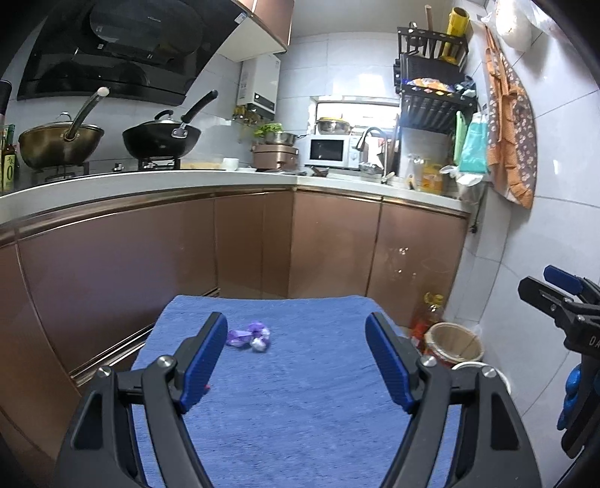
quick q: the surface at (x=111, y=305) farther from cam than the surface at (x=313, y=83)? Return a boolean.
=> False
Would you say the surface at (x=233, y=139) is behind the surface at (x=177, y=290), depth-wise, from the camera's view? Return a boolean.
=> True
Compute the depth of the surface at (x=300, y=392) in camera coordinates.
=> 340mm.
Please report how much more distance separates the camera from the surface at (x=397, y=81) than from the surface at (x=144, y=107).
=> 153mm.
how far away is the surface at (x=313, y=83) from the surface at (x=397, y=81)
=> 813mm.
